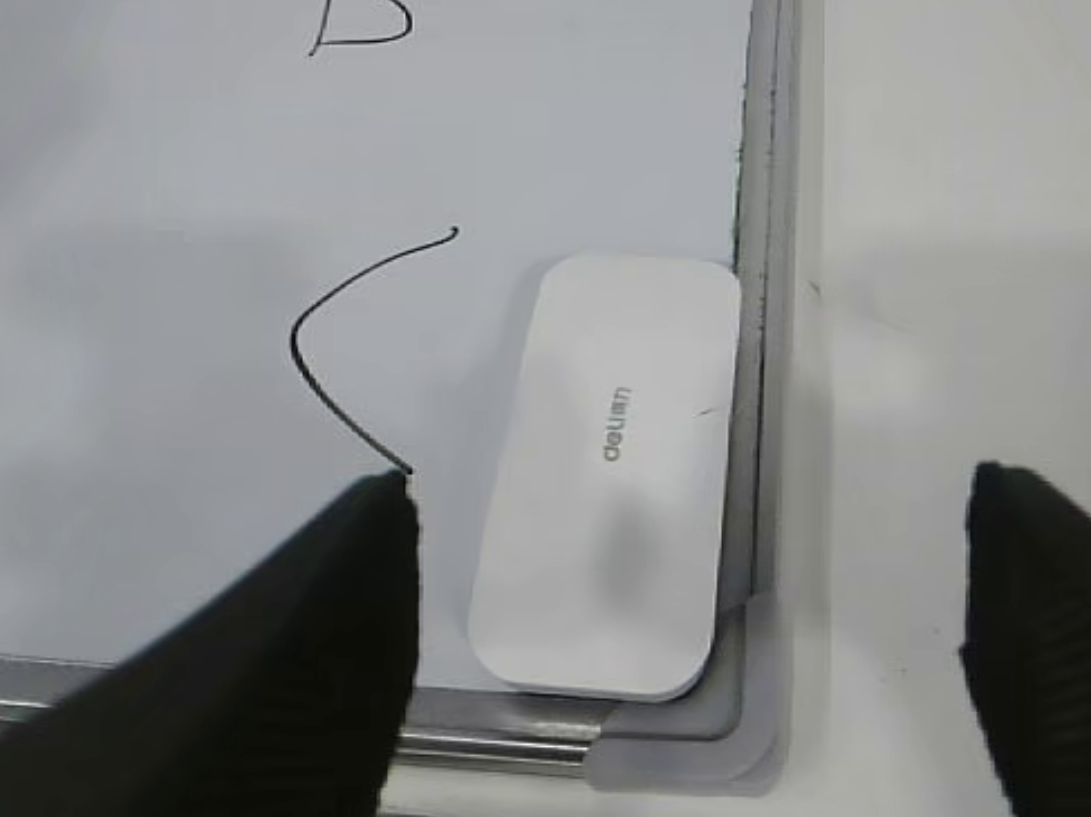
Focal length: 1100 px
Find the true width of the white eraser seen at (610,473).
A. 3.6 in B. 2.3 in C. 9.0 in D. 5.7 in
B. 2.3 in
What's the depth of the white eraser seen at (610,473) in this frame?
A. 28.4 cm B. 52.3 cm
A. 28.4 cm
